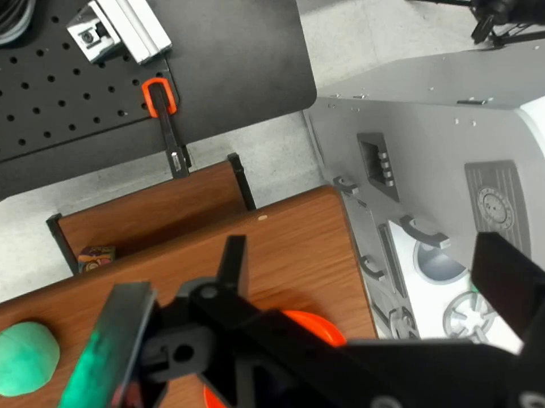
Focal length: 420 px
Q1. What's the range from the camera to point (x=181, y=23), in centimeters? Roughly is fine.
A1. Estimated at 43 centimetres.

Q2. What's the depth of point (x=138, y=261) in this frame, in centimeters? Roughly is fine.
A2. 46 centimetres, roughly.

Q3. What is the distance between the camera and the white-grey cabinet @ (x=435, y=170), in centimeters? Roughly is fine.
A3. About 59 centimetres from the camera.

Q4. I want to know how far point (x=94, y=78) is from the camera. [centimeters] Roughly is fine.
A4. Depth: 43 centimetres.

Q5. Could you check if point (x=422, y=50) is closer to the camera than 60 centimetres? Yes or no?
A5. No.

